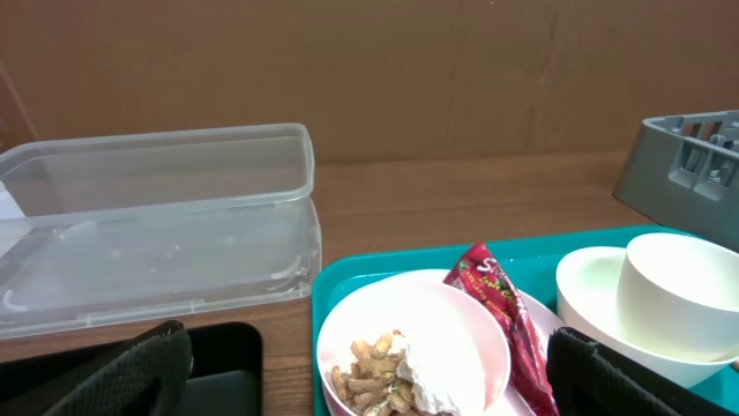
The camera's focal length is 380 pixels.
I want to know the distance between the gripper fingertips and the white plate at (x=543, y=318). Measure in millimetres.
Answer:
247mm
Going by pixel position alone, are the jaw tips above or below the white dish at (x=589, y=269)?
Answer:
below
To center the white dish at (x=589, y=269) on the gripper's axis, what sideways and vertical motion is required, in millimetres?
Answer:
187mm right; 115mm down
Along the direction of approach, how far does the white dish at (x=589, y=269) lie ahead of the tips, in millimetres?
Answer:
194mm
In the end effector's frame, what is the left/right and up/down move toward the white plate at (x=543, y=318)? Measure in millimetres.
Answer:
136mm right; 135mm down
